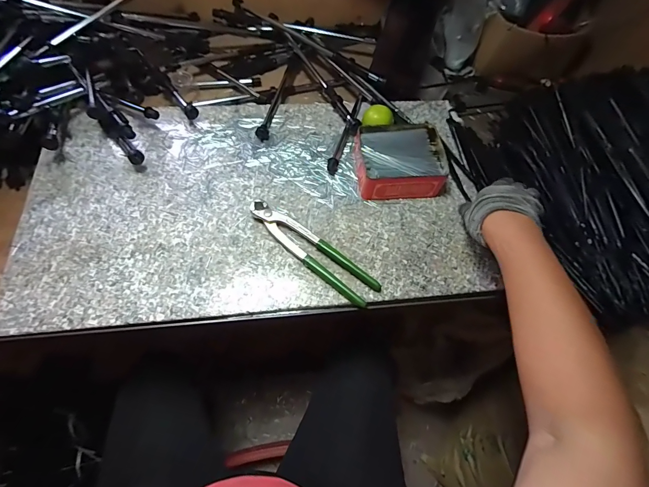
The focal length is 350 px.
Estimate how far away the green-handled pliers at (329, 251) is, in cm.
45.1
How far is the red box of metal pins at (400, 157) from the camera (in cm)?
51.0
